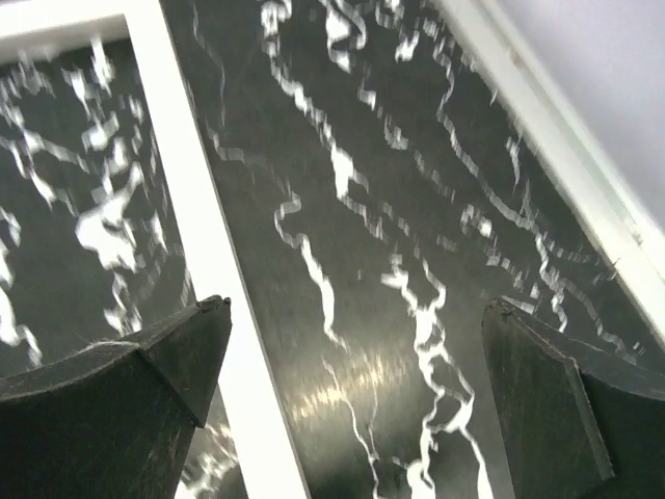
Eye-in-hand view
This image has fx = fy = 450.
Q1. Please tell me the depth of the spot at (245, 95) as seen from the camera.
A1. Approximately 27.4 centimetres.

Q2. Do you think the spot at (547, 372) or the spot at (5, 153) is closer to the camera?
A2. The spot at (547, 372).

Q3. Compared with the spot at (573, 77), is the spot at (130, 365) closer to the camera?
A3. Yep.

Q4. Compare the depth of the spot at (645, 124) and the spot at (120, 332). Which is farther?
A4. The spot at (645, 124).

Q5. How far are the spot at (573, 77) and the spot at (130, 365) from each other?
A5. Approximately 31.8 centimetres.

Q6. If you measured straight from the spot at (245, 95) to the spot at (5, 153) with a ruler, what would you get?
A6. Approximately 13.2 centimetres.

